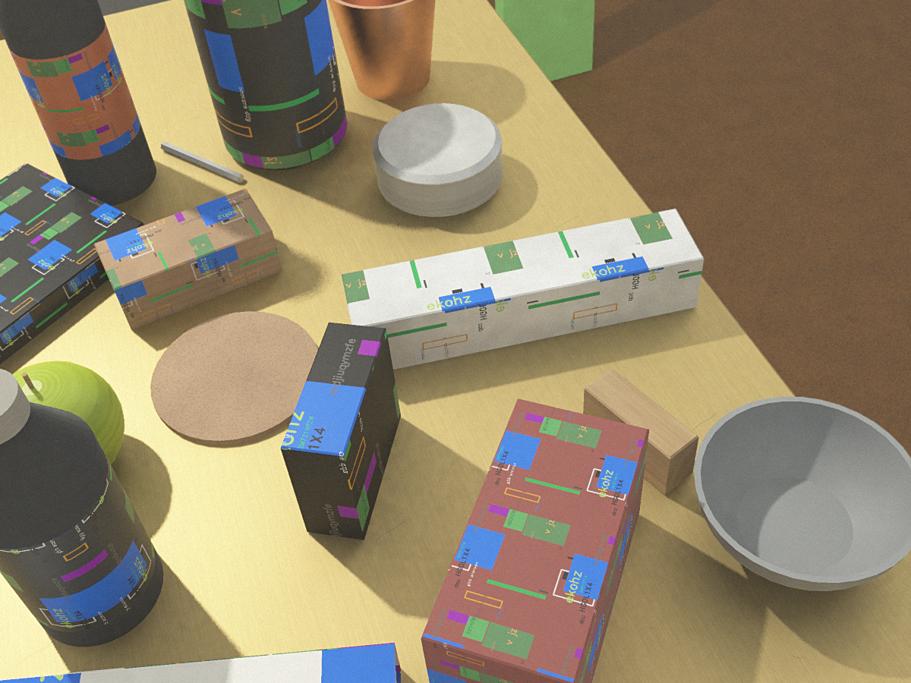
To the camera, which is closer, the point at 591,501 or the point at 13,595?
the point at 591,501

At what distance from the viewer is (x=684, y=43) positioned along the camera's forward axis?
235.3 cm

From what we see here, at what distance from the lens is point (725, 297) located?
5.944 ft

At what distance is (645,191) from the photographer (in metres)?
2.016

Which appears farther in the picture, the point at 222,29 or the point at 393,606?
the point at 222,29

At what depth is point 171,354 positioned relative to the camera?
60.4cm

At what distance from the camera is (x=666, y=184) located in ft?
6.645

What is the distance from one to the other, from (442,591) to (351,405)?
10.6cm

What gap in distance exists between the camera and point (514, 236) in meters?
0.660

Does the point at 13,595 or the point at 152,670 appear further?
the point at 13,595

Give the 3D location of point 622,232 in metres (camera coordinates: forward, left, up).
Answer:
(0.596, -0.096, 0.063)

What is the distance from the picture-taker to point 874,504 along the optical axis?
1.626 ft

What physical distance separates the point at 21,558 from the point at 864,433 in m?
0.386

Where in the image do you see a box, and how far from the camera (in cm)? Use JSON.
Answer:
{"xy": [189, 257], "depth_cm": 61.3}

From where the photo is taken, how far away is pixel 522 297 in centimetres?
56.9

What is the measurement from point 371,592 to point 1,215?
0.374 meters

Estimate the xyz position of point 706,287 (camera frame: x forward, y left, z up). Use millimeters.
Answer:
(618, -150, 32)

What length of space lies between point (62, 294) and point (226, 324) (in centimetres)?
10.5
